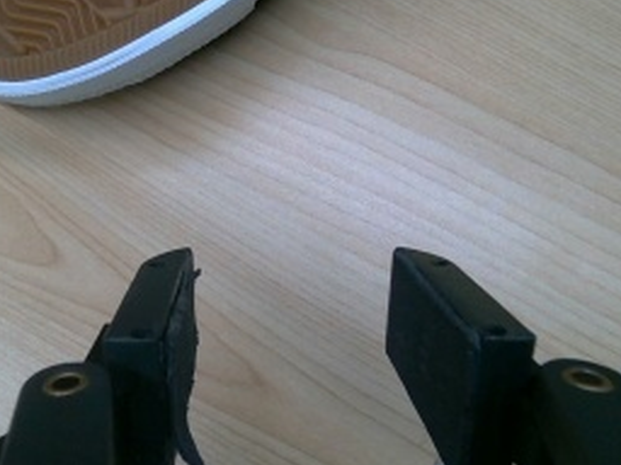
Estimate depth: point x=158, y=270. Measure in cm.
9.3
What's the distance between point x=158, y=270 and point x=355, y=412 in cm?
9.8
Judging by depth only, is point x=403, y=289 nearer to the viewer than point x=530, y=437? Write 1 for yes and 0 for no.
0
